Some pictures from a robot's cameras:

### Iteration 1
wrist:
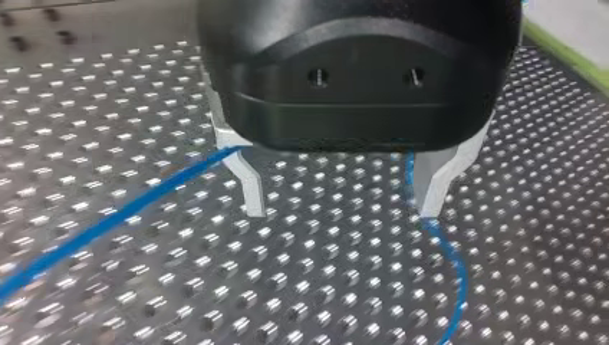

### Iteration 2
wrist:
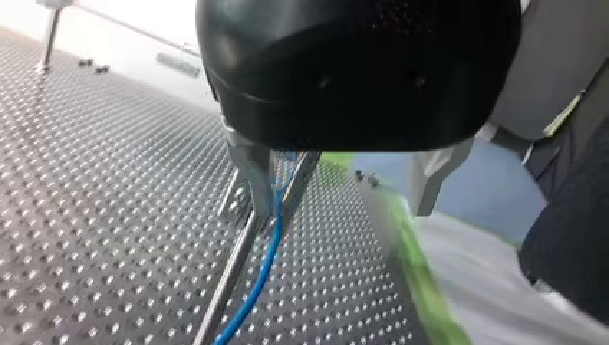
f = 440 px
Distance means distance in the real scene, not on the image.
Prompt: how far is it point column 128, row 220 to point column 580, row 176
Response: Best guess: 77.2cm.

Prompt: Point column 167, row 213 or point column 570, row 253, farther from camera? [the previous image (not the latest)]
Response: Point column 570, row 253.

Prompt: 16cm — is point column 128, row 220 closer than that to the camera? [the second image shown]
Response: No

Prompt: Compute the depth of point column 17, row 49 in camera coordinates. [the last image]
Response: 67.7cm, roughly.

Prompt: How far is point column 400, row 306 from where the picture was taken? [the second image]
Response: The depth is 42.3cm.

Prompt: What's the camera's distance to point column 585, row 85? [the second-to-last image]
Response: 51.5cm from the camera.

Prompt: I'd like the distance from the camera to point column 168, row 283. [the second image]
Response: Depth: 31.1cm.

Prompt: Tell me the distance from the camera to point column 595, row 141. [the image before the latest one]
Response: It's roughly 43.8cm from the lens.

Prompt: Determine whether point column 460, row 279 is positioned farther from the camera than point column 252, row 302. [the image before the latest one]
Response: Yes

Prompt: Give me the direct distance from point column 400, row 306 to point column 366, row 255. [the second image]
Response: The distance is about 9.1cm.

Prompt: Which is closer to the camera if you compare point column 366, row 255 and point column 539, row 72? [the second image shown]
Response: That's point column 366, row 255.

